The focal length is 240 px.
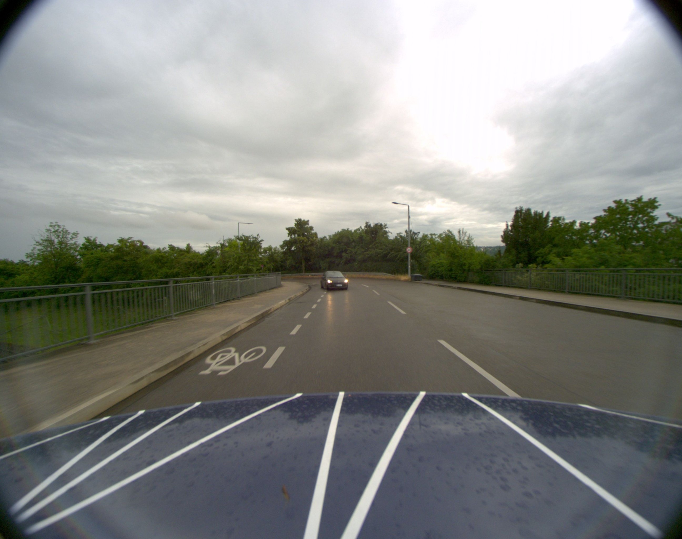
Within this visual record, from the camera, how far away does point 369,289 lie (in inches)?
701

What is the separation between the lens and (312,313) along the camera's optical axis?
919cm

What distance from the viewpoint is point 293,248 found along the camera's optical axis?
146 ft

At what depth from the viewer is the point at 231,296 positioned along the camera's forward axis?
1098 centimetres

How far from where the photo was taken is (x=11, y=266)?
47698mm

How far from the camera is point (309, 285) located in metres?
25.1

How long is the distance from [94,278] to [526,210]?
58.3 meters

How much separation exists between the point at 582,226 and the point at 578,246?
2.46 metres

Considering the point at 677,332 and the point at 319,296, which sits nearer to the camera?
the point at 677,332

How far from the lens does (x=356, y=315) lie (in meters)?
8.52

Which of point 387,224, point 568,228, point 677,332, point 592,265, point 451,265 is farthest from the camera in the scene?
point 387,224

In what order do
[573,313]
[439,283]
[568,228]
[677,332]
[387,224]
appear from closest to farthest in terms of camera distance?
1. [677,332]
2. [573,313]
3. [568,228]
4. [439,283]
5. [387,224]

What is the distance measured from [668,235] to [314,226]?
1540 inches

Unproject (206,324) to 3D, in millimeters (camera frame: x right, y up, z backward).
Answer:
(-4035, -1533, -7092)

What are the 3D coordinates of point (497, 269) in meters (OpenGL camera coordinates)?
(11.05, 0.17, -17.10)

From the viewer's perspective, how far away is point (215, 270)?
29616 mm

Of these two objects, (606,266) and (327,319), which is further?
(606,266)

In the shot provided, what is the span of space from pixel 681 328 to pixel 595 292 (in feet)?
19.7

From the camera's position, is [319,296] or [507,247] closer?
[319,296]

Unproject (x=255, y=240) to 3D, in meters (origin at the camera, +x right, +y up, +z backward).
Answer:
(-9.52, 3.44, -26.29)

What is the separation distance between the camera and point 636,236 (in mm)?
17379

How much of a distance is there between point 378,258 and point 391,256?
268cm

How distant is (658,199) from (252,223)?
119 feet
